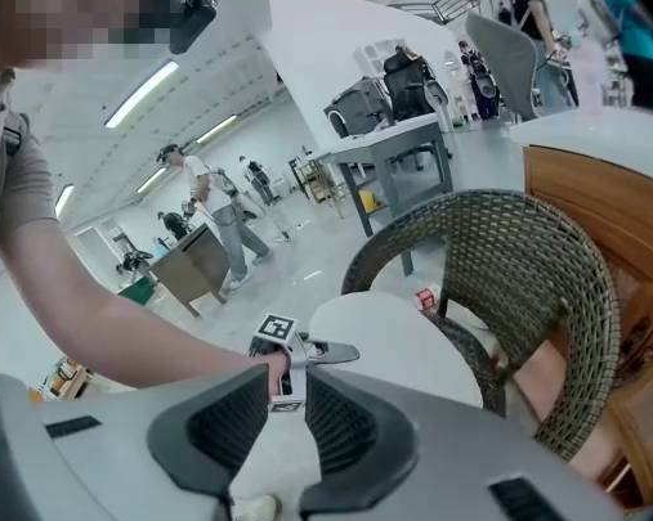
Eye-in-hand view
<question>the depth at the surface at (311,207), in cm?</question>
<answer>340 cm.</answer>
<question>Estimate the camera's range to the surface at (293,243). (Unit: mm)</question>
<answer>2370 mm.</answer>
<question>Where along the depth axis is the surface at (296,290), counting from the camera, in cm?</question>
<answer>154 cm.</answer>
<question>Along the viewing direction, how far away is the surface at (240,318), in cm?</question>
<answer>152 cm.</answer>
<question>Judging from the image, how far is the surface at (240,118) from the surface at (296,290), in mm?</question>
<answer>5550 mm.</answer>
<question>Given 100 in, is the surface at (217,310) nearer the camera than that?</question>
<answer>Yep.</answer>
